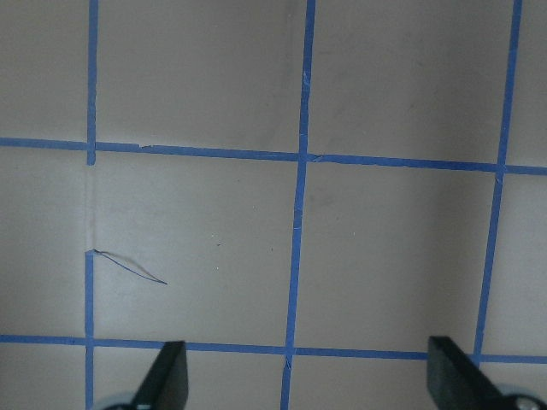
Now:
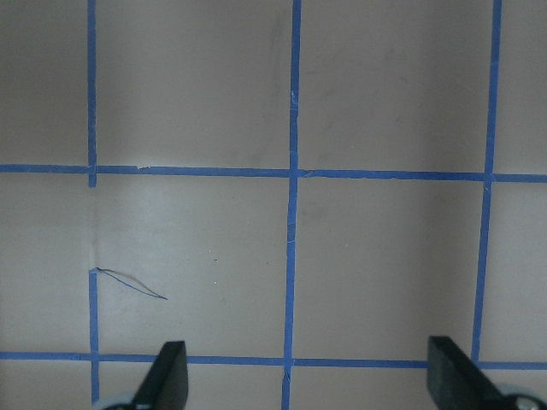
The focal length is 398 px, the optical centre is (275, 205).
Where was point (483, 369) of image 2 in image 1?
[484, 365]
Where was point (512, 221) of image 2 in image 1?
[522, 214]
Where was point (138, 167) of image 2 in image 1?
[140, 146]
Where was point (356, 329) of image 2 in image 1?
[360, 319]
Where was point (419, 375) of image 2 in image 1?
[420, 367]
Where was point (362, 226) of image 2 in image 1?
[371, 215]
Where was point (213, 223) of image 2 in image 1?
[217, 206]
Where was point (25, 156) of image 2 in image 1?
[19, 130]
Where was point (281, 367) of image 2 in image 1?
[282, 356]
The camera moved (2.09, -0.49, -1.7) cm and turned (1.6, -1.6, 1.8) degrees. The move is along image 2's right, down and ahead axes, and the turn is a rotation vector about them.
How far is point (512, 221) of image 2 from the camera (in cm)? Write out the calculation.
Same point in image 1: (522, 214)
Lens distortion: small
Corrected for the turn = (522, 214) rotated by (-1.6, 1.6, -1.8) degrees = (538, 217)
Disparity in x = 538 - 512 = 26 px
Pixels from centre = 538 - 275 = 263 px
Depth = (focal length * move right - pixels from centre * move ahead) / disparity = (398 * 2.09 - 263 * (-1.7)) / 26 = (831.82 - (-447.1)) / 26 = 1278.92 / 26 = 49.2 cm
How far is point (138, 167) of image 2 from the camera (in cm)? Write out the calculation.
Same point in image 1: (140, 146)
Lens distortion: small
Corrected for the turn = (140, 146) rotated by (-1.6, 1.6, -1.8) degrees = (151, 162)
Disparity in x = 151 - 138 = 13 px
Pixels from centre = 151 - 275 = -124 px
Depth = (focal length * move right - pixels from centre * move ahead) / disparity = (398 * 2.09 - (-124) * (-1.7)) / 13 = (831.82 - 210.8) / 13 = 621.02 / 13 = 47.8 cm
